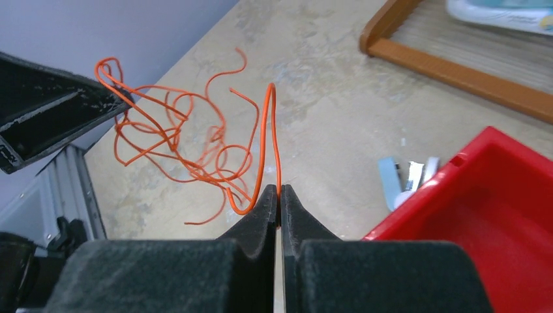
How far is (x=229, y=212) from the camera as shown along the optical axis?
0.35 metres

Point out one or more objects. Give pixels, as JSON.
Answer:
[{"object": "orange cable", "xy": [176, 130]}]

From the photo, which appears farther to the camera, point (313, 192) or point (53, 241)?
point (53, 241)

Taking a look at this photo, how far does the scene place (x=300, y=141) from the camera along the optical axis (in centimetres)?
35.0

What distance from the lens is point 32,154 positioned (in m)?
0.17

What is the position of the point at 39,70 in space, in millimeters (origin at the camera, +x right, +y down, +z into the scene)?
(-144, -54, 166)

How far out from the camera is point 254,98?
41.2 cm

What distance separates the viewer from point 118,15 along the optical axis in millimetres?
481

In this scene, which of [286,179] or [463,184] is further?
[286,179]

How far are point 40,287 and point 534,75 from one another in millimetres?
586

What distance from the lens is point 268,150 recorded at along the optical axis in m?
0.36

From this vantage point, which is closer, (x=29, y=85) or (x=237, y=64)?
(x=29, y=85)

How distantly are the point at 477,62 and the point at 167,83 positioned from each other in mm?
478

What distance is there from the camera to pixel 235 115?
1.361 ft

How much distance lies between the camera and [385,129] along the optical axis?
310 millimetres

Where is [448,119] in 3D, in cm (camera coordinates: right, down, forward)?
(17.0, -4.2, 28.6)

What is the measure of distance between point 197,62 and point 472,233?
18.80 inches

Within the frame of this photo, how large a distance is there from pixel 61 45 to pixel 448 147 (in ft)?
1.92
